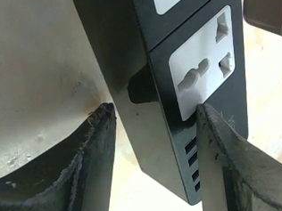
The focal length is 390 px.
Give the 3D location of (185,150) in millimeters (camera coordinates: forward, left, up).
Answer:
(154, -17, -17)

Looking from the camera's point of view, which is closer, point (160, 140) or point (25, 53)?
point (25, 53)

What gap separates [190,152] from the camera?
158 millimetres

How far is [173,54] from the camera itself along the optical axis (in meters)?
0.124

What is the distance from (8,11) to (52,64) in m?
0.025

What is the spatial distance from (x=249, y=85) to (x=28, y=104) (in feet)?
0.523

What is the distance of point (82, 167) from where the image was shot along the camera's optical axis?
8.9 centimetres

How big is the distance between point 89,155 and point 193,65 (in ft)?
0.180

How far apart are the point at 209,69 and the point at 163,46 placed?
30 millimetres

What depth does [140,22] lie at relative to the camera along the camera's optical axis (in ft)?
0.355

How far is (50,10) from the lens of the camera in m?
0.119

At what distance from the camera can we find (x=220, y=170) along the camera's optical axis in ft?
0.304

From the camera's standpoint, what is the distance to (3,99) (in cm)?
12.2

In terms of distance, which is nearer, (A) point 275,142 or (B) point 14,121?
(B) point 14,121

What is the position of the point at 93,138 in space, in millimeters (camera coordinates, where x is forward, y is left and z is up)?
(109, 13, -9)

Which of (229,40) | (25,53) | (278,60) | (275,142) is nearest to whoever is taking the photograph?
(25,53)

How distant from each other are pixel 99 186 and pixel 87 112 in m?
0.052

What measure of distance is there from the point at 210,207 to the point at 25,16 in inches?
3.05

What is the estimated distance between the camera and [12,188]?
7.5cm

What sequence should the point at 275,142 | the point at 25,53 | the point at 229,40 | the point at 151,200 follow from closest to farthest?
the point at 25,53 → the point at 229,40 → the point at 151,200 → the point at 275,142

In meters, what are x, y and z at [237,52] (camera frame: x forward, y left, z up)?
(0.153, -0.039, 0.022)

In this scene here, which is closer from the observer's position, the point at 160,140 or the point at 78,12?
the point at 78,12

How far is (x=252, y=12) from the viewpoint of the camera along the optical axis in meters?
0.104
